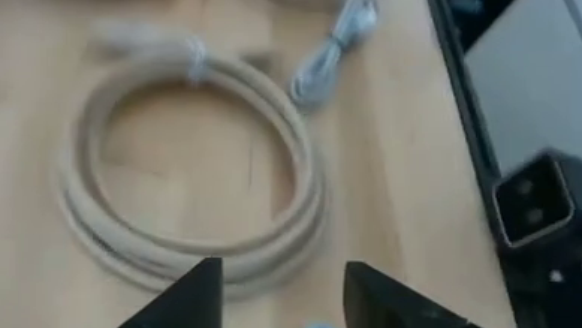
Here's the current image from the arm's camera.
1. Distance of the point at (416, 54) relative to the point at (350, 68) in mm? Return JSON.
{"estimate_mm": 65}
2. Please report the distance between the lens and the point at (285, 134). Give it in mm. Return JSON.
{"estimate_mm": 273}
3. Distance from camera to the point at (350, 68): does it exceed 800 mm? Return JSON.
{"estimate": false}
4. distance camera the point at (416, 54)
Give it in mm. Return JSON.
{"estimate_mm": 377}
5. Compared with the point at (454, 78), is the point at (579, 186) farther from the camera? Return JSON.
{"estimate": false}
6. Roughly how far is the point at (579, 186) from the point at (285, 134) in the actual scene in mm? Return JSON.
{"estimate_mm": 157}
